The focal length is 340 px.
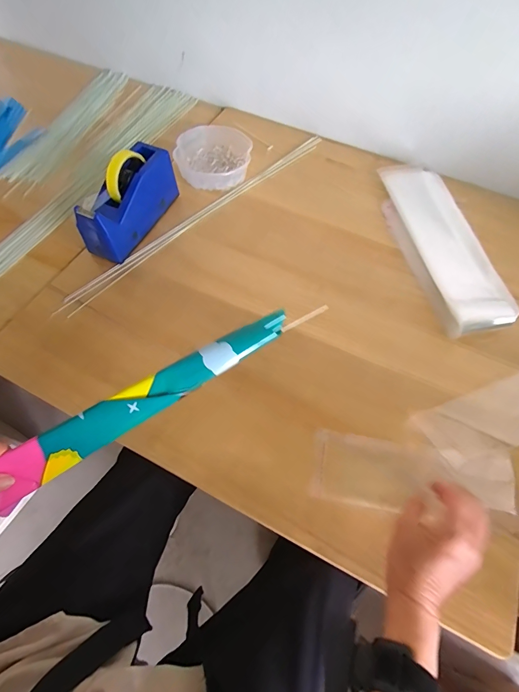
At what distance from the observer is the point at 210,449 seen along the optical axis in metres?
0.465

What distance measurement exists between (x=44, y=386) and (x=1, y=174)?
51.5 cm

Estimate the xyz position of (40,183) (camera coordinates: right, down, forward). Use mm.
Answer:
(-460, -341, 718)

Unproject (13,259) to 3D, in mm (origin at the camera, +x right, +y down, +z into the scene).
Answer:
(-452, -160, 629)

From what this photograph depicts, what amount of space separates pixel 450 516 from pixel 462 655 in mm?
737

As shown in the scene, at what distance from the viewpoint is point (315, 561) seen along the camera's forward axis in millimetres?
414

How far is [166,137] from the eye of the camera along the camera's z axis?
81.1 cm

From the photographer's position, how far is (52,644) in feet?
1.058

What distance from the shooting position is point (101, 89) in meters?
0.872

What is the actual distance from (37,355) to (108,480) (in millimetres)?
220

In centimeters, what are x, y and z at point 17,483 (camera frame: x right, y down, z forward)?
(-27.0, 15.4, 38.2)

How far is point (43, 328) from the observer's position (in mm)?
546

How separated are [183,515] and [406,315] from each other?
0.717 meters

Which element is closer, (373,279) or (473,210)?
(373,279)

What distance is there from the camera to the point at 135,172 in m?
0.578

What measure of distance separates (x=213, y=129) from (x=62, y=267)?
430mm

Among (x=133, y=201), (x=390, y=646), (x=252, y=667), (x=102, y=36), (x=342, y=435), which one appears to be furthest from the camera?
(x=102, y=36)

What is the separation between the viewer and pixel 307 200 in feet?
2.276

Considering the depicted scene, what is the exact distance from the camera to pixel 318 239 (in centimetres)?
64.8

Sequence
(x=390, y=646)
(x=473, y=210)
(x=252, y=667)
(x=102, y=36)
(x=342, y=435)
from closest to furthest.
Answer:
1. (x=390, y=646)
2. (x=252, y=667)
3. (x=342, y=435)
4. (x=473, y=210)
5. (x=102, y=36)

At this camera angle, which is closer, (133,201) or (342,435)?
(342,435)

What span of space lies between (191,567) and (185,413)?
1.995 ft

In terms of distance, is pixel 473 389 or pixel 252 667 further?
pixel 473 389
